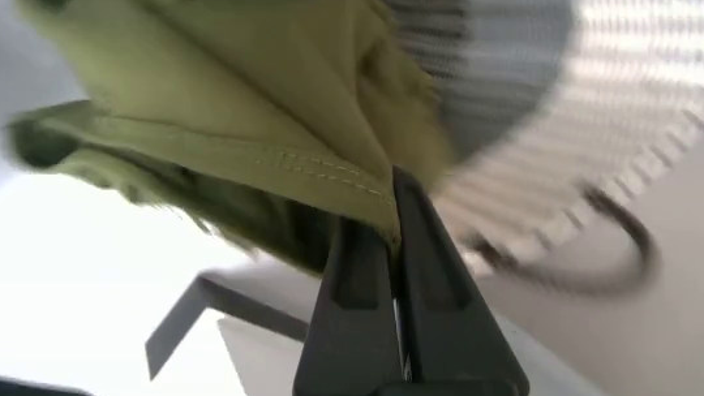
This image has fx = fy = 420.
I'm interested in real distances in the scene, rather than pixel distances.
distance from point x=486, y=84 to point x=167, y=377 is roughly 620mm
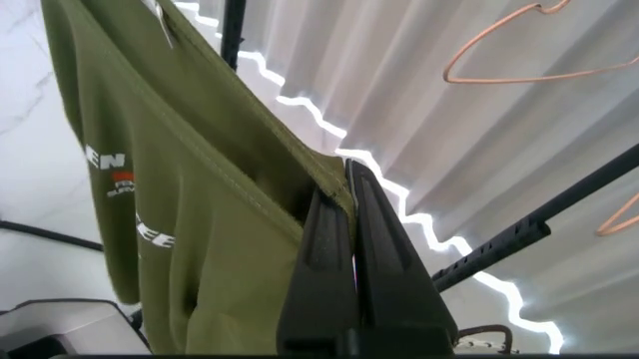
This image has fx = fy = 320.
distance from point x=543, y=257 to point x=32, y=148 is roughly 1803mm
